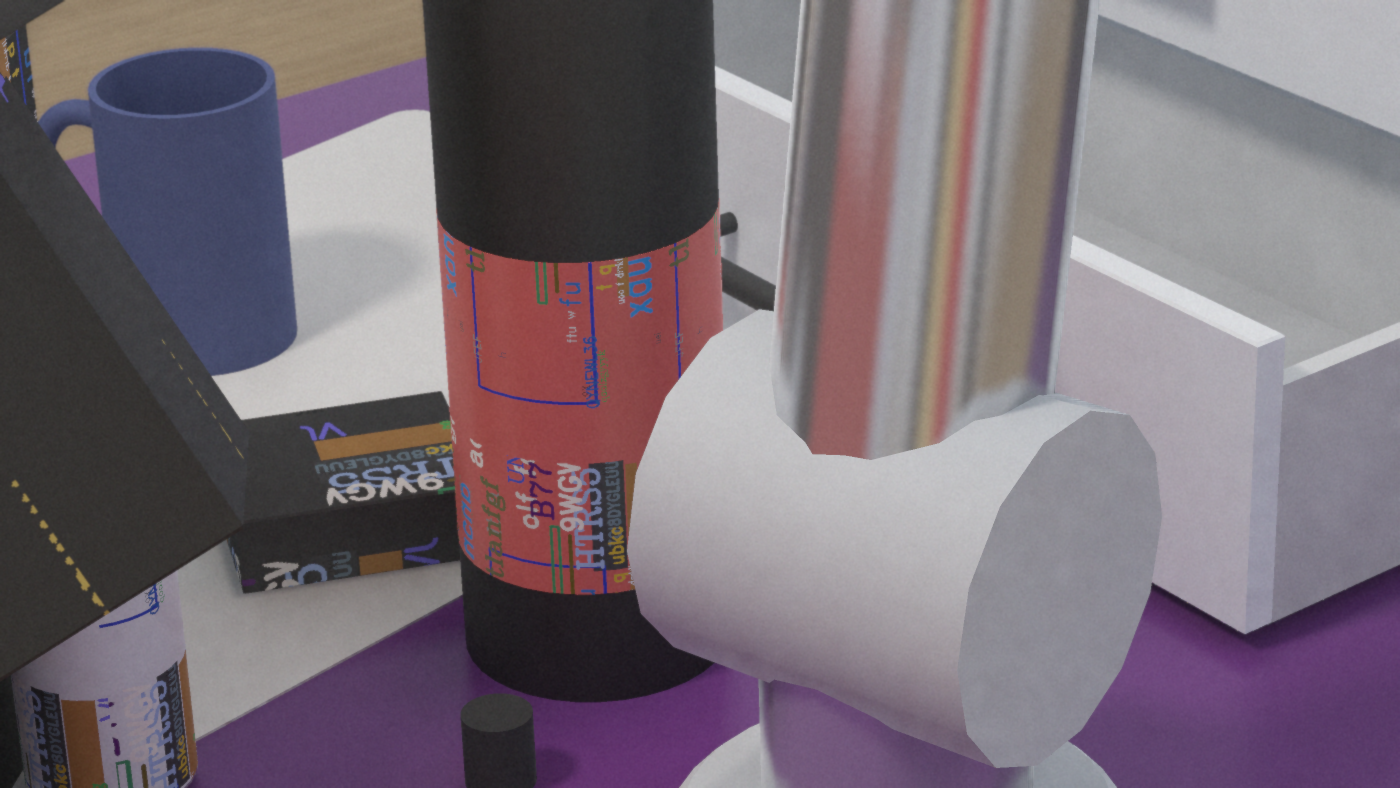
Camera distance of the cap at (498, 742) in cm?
111.7 cm

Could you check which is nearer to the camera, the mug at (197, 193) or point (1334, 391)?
Point (1334, 391)

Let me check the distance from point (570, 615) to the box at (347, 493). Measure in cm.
12.0 cm

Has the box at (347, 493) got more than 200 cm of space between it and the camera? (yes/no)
No

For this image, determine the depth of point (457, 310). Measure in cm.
113.6 cm

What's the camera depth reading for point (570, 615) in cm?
116.2 cm

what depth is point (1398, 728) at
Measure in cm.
114.8 cm

